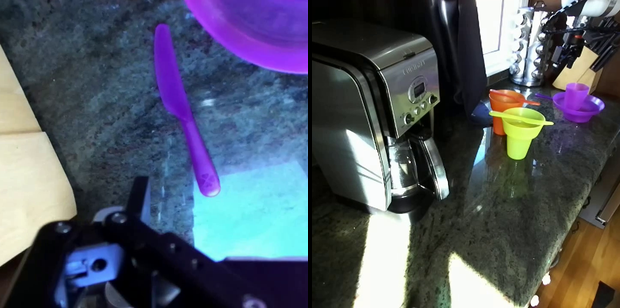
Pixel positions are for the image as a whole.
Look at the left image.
- Now determine: the purple utensil at (188, 115) or the spot at (214, 32), which is farther from the camera? Answer in a sentence.
- The purple utensil at (188, 115) is further away.
- Estimate the distance that separates the spot at (124, 72) and the spot at (283, 100). Give it in cm. Answer in a sentence.
- They're about 14 cm apart.
- Give me the depth of the spot at (283, 100). Give it in cm. Tell me briefly.
- 27 cm from the camera.
- What is the depth value of the spot at (165, 112)? Give it in cm. Answer in a sentence.
- The camera is 29 cm from the spot at (165, 112).
